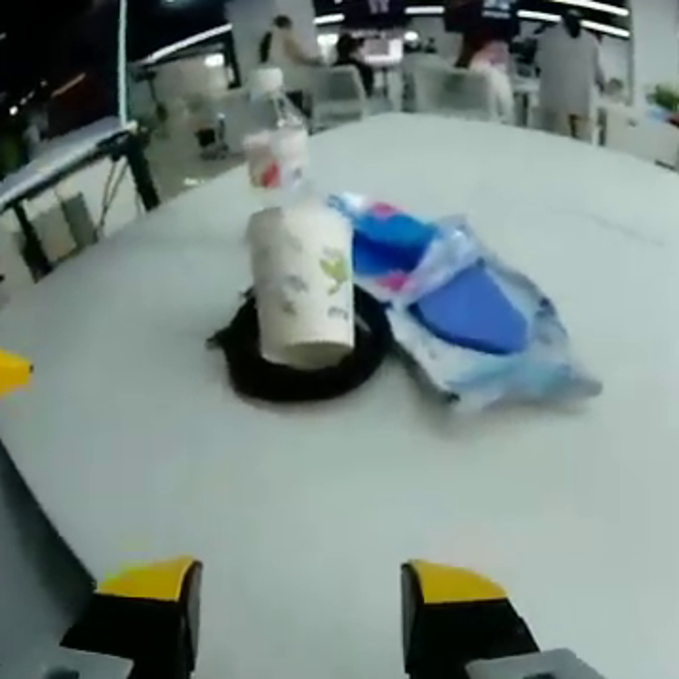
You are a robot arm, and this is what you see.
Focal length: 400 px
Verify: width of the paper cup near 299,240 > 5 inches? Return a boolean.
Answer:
false
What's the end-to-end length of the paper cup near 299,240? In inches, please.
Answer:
4 inches
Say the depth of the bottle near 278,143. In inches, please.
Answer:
12 inches
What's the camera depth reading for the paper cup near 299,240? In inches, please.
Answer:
8 inches
